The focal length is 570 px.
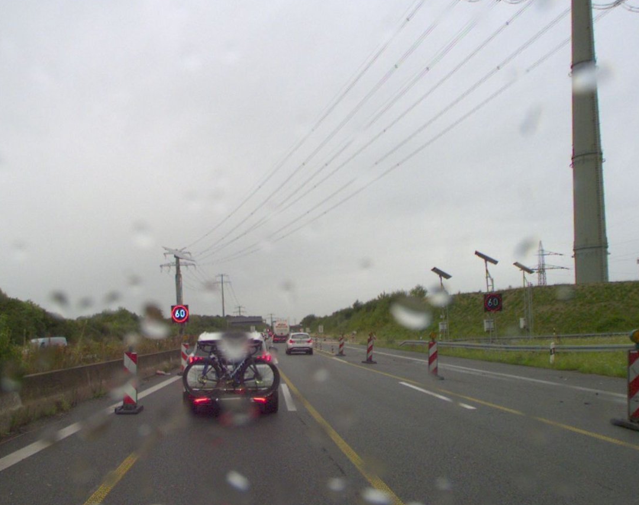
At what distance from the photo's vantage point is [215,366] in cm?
946

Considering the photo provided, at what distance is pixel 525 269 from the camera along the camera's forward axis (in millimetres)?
46998

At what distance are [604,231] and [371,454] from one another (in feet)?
266

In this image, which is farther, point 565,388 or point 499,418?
point 565,388

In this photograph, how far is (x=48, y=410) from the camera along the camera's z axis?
383 inches

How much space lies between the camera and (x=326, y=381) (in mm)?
17670

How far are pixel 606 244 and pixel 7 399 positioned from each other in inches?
3229

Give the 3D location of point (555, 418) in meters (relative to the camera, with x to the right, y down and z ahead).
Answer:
(3.86, 2.79, 10.16)

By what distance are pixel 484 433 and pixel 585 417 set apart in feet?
8.00

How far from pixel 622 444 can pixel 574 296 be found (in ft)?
205

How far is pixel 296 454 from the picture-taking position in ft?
22.8

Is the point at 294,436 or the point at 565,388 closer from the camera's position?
the point at 294,436

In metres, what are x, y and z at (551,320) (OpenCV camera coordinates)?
(23.38, 7.33, 64.31)

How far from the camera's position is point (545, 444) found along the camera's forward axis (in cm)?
784

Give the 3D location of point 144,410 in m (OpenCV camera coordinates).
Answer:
(-3.51, 3.07, 10.67)

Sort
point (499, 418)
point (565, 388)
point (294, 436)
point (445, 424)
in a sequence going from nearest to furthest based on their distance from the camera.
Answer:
point (294, 436), point (445, 424), point (499, 418), point (565, 388)

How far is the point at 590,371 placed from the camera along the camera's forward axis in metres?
20.8

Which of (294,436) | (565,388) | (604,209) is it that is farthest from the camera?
(604,209)

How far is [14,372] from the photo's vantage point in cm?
848

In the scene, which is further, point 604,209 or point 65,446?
point 604,209

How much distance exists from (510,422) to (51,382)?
27.8ft

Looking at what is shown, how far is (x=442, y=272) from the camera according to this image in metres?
46.9

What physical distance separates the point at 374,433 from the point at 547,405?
4927mm
